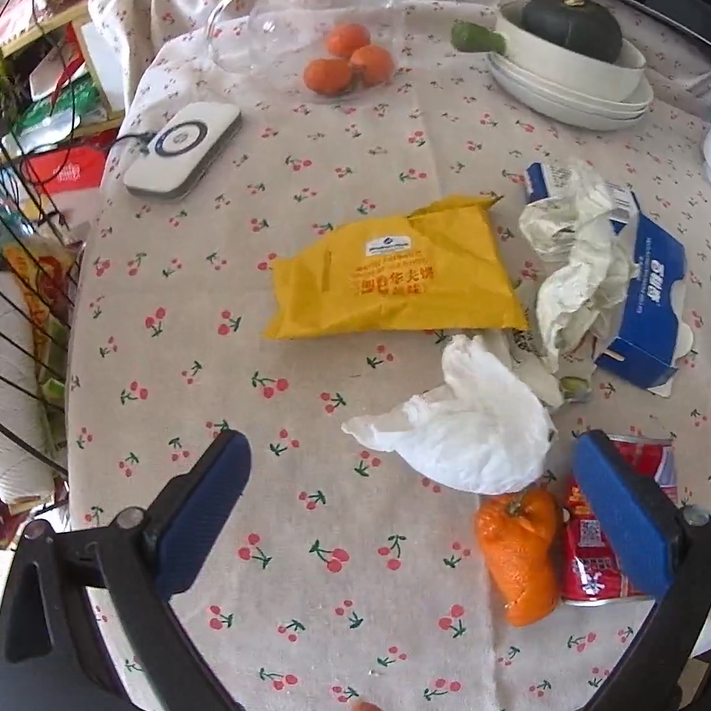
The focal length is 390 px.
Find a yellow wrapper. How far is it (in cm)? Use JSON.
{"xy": [396, 271], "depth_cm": 18.2}
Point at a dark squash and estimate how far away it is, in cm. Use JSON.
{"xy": [573, 28], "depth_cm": 24.0}
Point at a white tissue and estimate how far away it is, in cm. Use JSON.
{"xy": [471, 426], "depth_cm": 13.7}
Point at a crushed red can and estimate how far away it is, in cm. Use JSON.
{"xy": [602, 553], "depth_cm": 13.5}
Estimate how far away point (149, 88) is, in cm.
26.3
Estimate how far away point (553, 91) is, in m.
0.269
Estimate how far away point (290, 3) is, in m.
0.206
